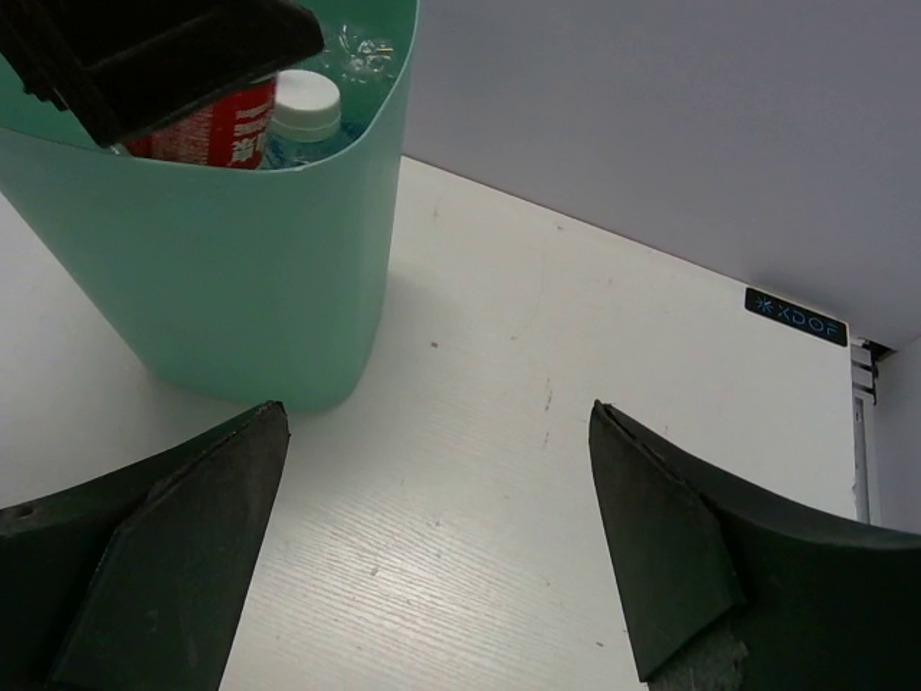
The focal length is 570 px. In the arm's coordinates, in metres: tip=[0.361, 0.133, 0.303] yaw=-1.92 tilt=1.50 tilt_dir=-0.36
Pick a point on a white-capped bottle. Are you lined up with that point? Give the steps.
White-capped bottle: at (305, 104)
Going straight down, the gripper lands at: (396, 616)
Error right in the image ~ -0.072 m
Error up in the image ~ 0.207 m
Image right, in the arm's axes = (cos(yaw), sin(yaw)) = (cos(-1.92), sin(-1.92)) = (-0.342, -0.940)
Image up, in the arm's axes = (-sin(yaw), cos(yaw)) = (0.940, -0.342)
Move = error right * image right + error up * image up = -0.072 * (-0.342, -0.940) + 0.207 * (0.940, -0.342) = (0.219, -0.003) m
New position = tip + move = (0.361, 0.133) + (0.219, -0.003) = (0.580, 0.130) m
Length of the move = sqrt(0.219**2 + (-0.003)**2) = 0.219 m
Lined up (within 0.02 m)? 0.219 >= 0.02, so no
